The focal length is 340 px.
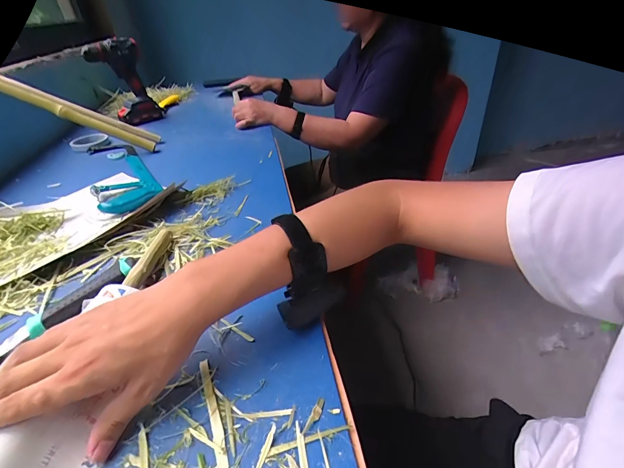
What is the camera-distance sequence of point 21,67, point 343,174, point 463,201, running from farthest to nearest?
point 343,174 > point 21,67 > point 463,201

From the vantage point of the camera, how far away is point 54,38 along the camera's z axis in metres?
1.291

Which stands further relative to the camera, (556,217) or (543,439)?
(543,439)

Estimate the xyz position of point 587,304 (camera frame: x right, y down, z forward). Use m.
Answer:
(0.215, 0.055, 0.268)

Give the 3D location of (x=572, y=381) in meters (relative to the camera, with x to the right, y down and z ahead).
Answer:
(0.896, 0.506, 1.181)

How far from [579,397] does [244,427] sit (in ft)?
4.470

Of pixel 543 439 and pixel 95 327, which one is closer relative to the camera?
pixel 95 327

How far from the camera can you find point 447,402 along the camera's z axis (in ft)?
4.032

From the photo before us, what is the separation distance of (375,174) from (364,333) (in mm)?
625

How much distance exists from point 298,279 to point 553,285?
21.7cm

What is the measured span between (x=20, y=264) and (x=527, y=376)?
1466 millimetres

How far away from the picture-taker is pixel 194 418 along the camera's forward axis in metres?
0.287

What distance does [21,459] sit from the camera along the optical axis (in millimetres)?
240

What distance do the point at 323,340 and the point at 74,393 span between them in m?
0.207

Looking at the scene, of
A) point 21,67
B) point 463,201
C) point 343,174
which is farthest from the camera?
point 343,174

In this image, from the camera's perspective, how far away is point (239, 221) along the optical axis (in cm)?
54.6

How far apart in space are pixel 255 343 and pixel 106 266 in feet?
0.855

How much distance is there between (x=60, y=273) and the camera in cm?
45.6

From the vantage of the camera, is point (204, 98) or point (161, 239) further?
point (204, 98)

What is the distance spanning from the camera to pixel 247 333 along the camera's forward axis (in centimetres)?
35.8

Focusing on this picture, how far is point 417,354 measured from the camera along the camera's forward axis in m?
1.333

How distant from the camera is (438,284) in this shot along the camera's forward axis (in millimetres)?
1396

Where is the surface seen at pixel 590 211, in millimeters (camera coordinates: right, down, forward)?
(197, -16, 243)
